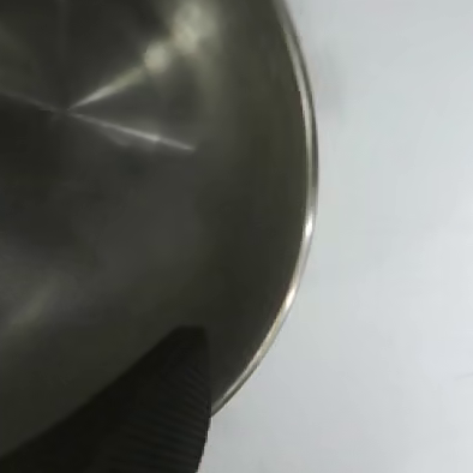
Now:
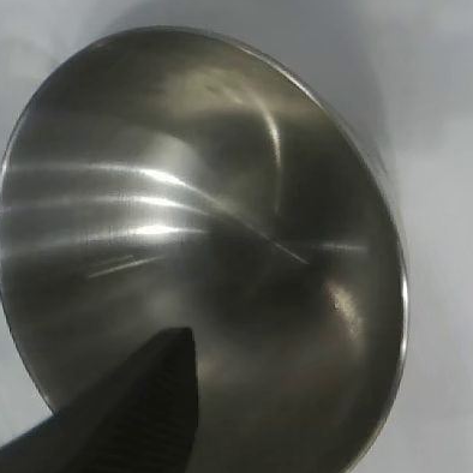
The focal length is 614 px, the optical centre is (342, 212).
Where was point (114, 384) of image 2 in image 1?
on the gripper
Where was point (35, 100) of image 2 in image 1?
out of view
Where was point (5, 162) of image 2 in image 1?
out of view
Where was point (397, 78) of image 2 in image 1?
out of view
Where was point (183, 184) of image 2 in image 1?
out of view
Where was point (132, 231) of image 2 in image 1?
out of view
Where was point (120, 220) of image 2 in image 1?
out of view
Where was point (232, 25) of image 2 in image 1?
out of view
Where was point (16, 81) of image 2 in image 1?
out of view
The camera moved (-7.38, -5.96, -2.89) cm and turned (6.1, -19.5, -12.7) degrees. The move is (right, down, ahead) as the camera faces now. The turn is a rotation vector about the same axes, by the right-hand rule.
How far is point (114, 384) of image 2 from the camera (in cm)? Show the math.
In image 1: it moves with the camera, so can't triangulate
Depth by eye ≈ 9.4 cm
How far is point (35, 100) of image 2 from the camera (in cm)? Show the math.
In image 1: out of view, so can't triangulate
Depth by eye ≈ 25.8 cm
